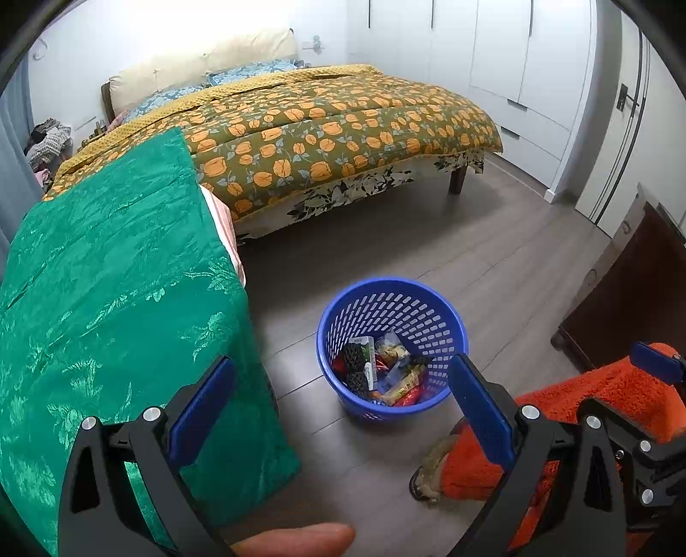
Input: Camera distance of point (324,143)? Tell me briefly.
Output: Depth: 21.7 inches.
Input: Can you tell how far the bed near (325,128) is from the camera? Tell me briefly.
Output: Around 22.0 inches.
Input: is the camera less than 10 inches away from point (270,187)
Output: No.
Input: depth from camera for point (202,481)
Tell me briefly.
Output: Maybe 4.7 inches.
Input: How far is point (270,187) from the bed near (325,128)? Tell me briefly.
Output: The distance is about 8.3 inches.
